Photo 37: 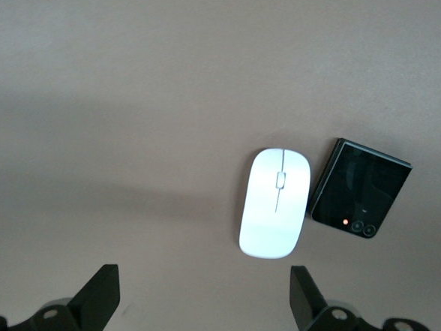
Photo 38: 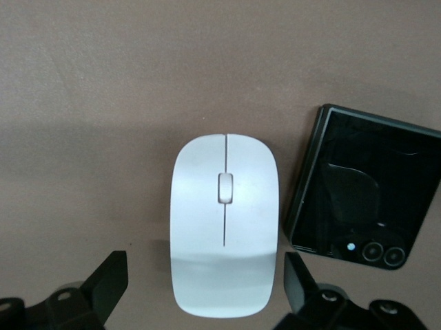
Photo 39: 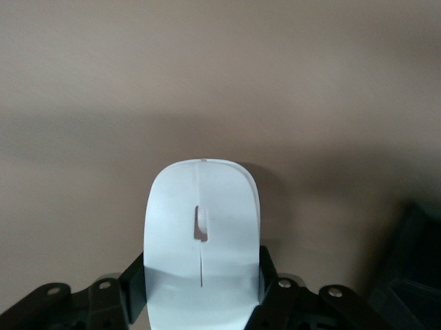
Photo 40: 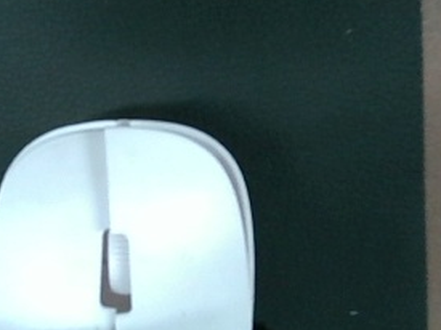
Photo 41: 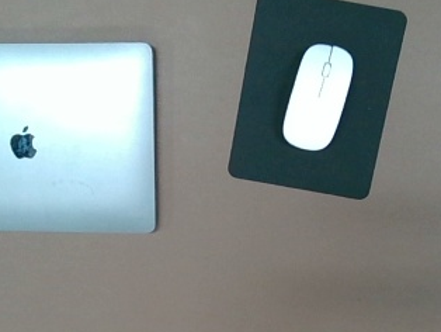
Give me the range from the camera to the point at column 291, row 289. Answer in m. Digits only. 0.638
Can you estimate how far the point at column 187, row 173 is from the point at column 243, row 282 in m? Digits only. 0.144
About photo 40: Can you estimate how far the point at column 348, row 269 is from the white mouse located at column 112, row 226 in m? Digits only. 0.072
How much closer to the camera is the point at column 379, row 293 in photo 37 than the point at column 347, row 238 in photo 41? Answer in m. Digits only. 0.318
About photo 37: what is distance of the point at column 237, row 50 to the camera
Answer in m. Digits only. 0.258
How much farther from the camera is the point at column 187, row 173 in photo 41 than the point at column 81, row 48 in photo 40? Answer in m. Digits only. 0.485
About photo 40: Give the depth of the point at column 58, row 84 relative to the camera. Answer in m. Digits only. 0.150
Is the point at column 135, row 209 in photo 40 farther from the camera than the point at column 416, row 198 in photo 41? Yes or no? no
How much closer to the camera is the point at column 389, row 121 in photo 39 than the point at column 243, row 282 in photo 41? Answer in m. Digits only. 0.496
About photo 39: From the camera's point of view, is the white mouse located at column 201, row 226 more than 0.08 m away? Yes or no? yes
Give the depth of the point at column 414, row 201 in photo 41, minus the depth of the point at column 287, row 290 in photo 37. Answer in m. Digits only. 0.313
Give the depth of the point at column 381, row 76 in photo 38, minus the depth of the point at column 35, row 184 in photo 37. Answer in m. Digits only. -0.139
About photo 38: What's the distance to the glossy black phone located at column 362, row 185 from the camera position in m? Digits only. 0.144
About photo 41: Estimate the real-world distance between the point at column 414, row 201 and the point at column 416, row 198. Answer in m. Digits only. 0.004
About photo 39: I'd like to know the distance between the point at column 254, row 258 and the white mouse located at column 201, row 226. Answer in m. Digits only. 0.030
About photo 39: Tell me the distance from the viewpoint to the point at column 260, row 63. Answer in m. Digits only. 0.141
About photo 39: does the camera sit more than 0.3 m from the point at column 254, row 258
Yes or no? no
